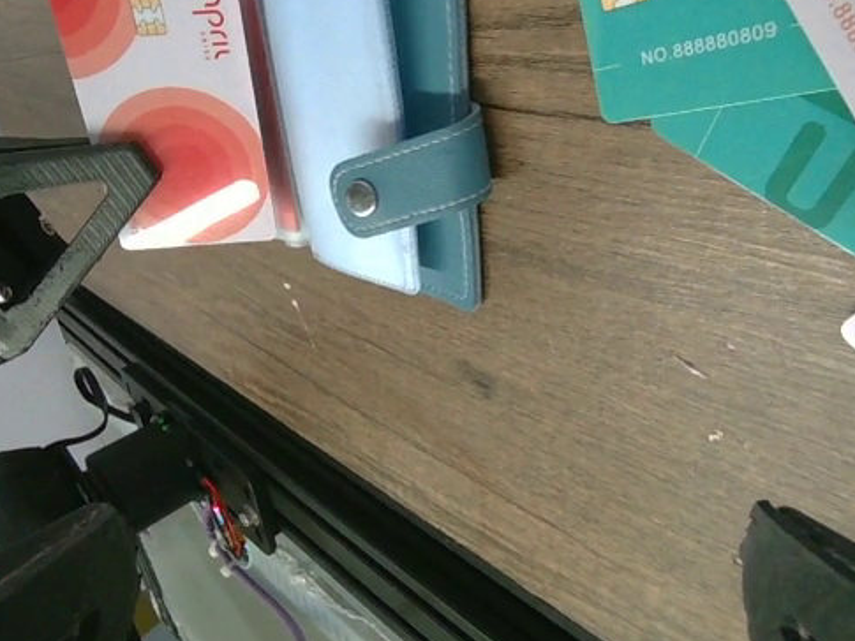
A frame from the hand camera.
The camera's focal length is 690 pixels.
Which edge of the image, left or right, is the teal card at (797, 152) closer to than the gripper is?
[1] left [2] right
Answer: [2] right
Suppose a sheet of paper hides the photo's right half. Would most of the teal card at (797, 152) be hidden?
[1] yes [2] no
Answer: [1] yes
